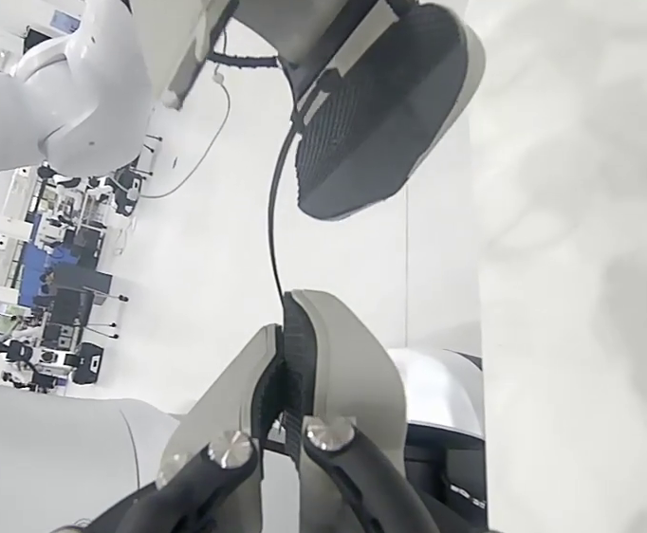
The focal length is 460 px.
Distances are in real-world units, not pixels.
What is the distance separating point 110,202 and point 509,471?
15.367ft

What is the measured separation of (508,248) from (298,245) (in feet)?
4.89

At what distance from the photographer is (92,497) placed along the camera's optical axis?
0.967 ft

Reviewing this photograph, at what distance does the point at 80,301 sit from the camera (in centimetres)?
403.4

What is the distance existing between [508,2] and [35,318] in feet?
14.89

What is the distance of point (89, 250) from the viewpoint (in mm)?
4171

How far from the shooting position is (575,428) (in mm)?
233

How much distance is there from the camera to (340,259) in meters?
1.52

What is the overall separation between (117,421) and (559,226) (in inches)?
13.74

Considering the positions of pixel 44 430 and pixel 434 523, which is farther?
pixel 44 430

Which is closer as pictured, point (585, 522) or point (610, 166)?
point (585, 522)

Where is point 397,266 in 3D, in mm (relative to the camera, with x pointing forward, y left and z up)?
(1293, -214, -2)

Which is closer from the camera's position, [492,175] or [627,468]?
[627,468]

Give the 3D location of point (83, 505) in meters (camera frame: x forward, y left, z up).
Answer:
(0.288, 0.168, -0.171)

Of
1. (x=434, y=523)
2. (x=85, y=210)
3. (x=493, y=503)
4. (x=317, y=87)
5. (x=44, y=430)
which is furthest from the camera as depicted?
(x=85, y=210)

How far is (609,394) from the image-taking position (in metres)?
0.23

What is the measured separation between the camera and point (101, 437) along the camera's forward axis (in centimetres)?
33.2

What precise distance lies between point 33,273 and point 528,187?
14.844ft

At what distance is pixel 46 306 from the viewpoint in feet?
12.74

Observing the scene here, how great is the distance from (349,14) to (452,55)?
0.130 ft

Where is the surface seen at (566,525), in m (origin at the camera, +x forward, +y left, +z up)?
(0.220, -0.121, -0.127)

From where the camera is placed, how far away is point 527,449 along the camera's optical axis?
0.815 ft

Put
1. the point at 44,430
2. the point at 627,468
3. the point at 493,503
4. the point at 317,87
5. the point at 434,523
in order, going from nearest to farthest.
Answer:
the point at 434,523 → the point at 317,87 → the point at 627,468 → the point at 493,503 → the point at 44,430
